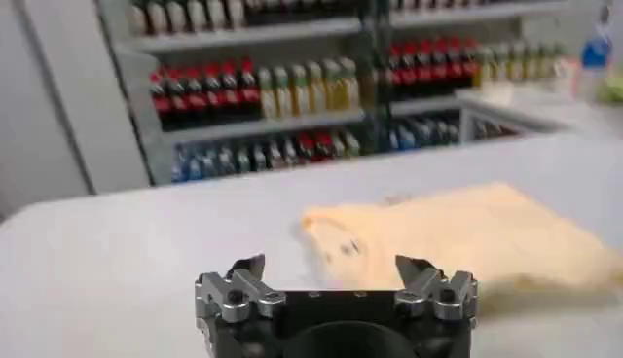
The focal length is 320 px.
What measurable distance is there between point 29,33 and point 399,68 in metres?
1.844

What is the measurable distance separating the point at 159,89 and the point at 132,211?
0.903 meters

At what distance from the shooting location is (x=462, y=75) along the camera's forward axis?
1.429 meters

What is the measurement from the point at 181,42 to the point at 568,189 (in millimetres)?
1268

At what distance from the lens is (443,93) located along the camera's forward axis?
1460 millimetres

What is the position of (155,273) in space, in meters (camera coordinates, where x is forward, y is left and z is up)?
(0.389, 0.191, -0.110)

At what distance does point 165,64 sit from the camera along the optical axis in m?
1.515

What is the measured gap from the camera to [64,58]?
168.5 centimetres

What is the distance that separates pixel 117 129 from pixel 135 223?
64.44 inches

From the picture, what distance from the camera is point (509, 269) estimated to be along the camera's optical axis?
1.029 feet

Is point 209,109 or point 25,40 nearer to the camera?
point 209,109

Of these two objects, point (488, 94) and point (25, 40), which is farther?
point (25, 40)

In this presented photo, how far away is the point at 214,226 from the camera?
1.574 ft

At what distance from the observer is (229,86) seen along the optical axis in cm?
130.8

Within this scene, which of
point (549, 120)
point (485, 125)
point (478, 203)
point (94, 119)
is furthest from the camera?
point (94, 119)

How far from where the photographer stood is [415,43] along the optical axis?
146.6 cm

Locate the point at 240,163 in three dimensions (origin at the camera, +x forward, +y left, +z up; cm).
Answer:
(142.4, 31.6, 8.6)

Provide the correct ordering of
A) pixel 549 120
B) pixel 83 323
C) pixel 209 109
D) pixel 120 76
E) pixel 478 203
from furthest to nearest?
pixel 209 109, pixel 120 76, pixel 549 120, pixel 478 203, pixel 83 323

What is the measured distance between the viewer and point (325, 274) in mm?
363

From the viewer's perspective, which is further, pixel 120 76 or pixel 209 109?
pixel 209 109

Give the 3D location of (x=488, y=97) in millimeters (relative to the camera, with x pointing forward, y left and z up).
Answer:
(1138, -626, 305)

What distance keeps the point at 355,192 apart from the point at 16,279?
0.480m

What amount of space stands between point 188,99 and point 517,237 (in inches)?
49.52
